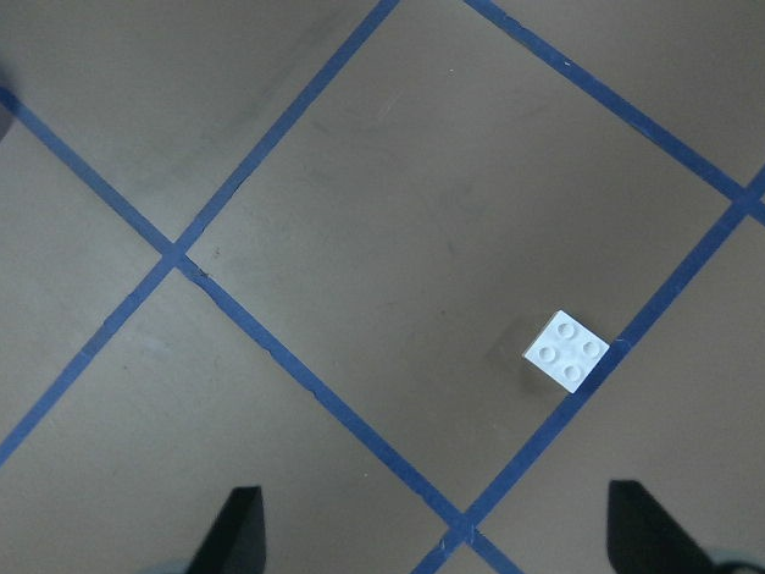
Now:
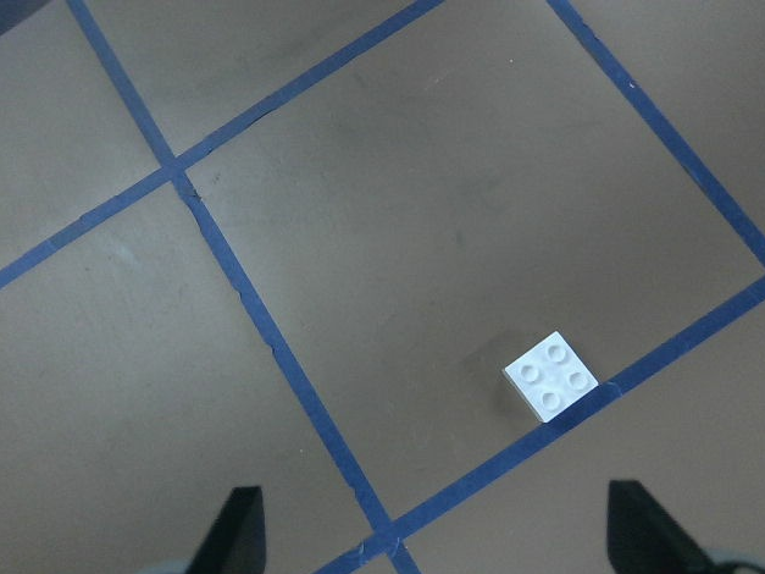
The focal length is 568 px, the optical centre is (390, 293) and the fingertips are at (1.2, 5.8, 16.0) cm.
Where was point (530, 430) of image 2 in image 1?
[560, 401]
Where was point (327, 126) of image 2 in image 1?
[302, 177]
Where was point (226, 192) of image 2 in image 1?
[229, 263]
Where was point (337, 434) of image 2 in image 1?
[393, 451]
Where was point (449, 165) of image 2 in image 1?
[423, 183]
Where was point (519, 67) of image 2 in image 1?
[460, 75]
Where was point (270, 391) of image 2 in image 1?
[323, 430]
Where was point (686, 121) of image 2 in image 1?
[624, 84]
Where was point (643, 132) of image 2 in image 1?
[589, 104]
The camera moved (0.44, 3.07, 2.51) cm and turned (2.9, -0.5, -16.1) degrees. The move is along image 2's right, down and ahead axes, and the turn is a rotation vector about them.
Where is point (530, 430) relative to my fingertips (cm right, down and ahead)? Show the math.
Same point in image 1: (560, 401)
Lens distortion: small
Without the rotation = (560, 401) rotated by (-2.9, 0.5, 16.1) degrees = (526, 476)
Shift in y = 476 − 430 = 46 px
Pixels from centre = 476 − 293 = 183 px
Depth = (focal length × move down − pixels from centre × move ahead) / shift = (568 × 3.07 − 183 × 2.51) / 46 = (1743.76 − 459.33) / 46 = 1284.43 / 46 = 27.9 cm
Right of the camera = (x − centre x) × depth / focal length = (530 − 390) × 27.9 / 568 = 6.9 cm
Down from the camera = (y − centre y) × depth / focal length = (430 − 293) × 27.9 / 568 = 6.7 cm
From the fingertips = (right, down, depth) − fingertips = (6.9, 6.7, 27.9) − (1.2, 5.8, 16.0) = (5.7, 0.9, 11.9) cm
Between the fingers? no
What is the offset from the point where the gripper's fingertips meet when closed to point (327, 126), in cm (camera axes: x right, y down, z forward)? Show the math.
Same point in image 1: (302, 177)
Lens distortion: small
Without the rotation = (302, 177) rotated by (-2.9, 0.5, 16.1) degrees = (339, 188)
Shift in y = 188 − 126 = 62 px
Pixels from centre = 188 − 293 = -105 px
Depth = (focal length × move down − pixels from centre × move ahead) / shift = (568 × 3.07 − (-105) × 2.51) / 62 = (1743.76 − (-263.55)) / 62 = 2007.31 / 62 = 32.4 cm
Right of the camera = (x − centre x) × depth / focal length = (327 − 390) × 32.4 / 568 = -3.6 cm
Down from the camera = (y − centre y) × depth / focal length = (126 − 293) × 32.4 / 568 = -9.5 cm
From the fingertips = (right, down, depth) − fingertips = (-3.6, -9.5, 32.4) − (1.2, 5.8, 16.0) = (-4.8, -15.3, 16.4) cm
Between the fingers? no
